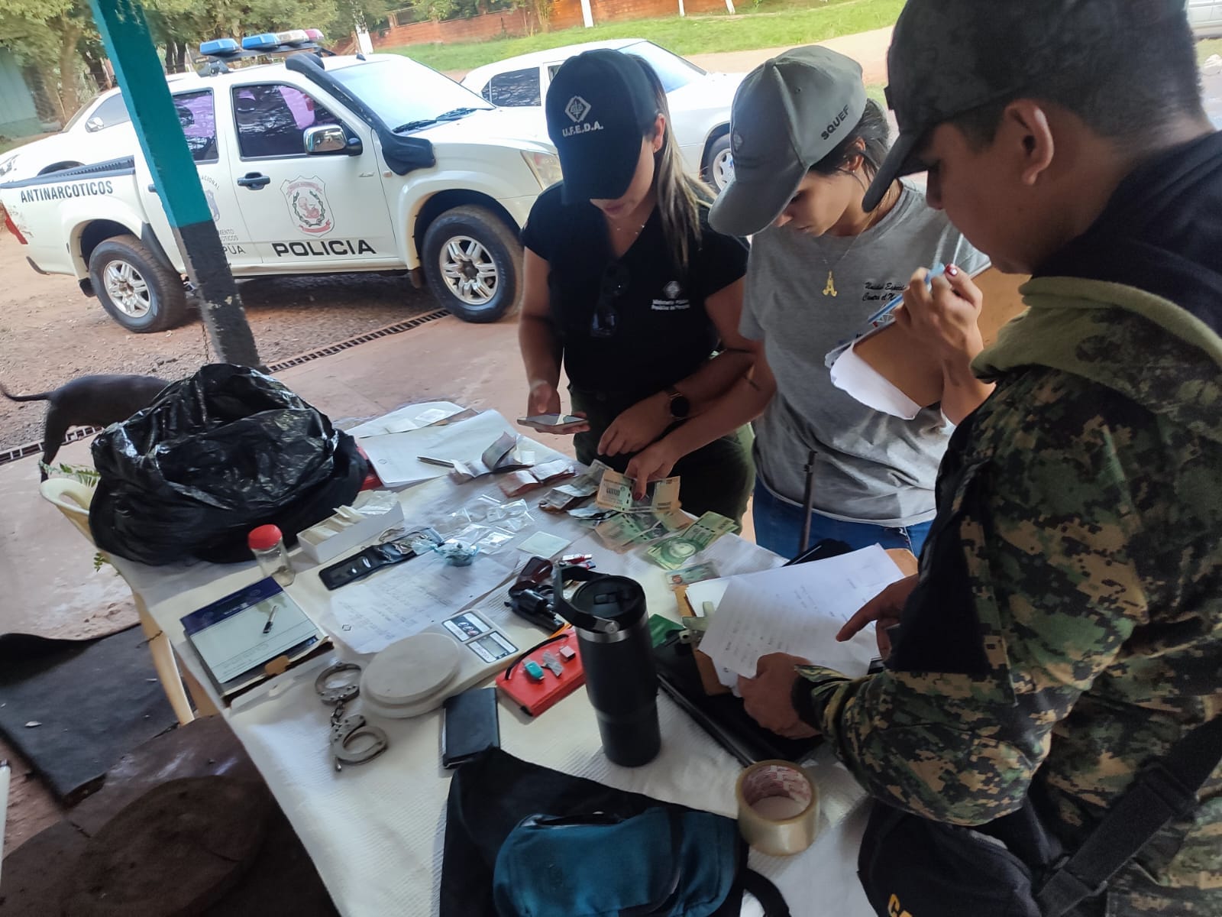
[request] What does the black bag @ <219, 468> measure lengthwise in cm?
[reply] 42.7 centimeters
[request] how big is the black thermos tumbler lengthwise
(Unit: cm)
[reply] 19.7 centimeters
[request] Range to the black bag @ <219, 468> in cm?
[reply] 146.3 centimeters
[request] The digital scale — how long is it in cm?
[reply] 23.6 centimeters
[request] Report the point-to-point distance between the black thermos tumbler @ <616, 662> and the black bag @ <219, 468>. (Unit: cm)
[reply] 86.5 centimeters
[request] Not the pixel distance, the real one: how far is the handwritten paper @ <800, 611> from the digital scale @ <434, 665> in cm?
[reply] 44.6 centimeters
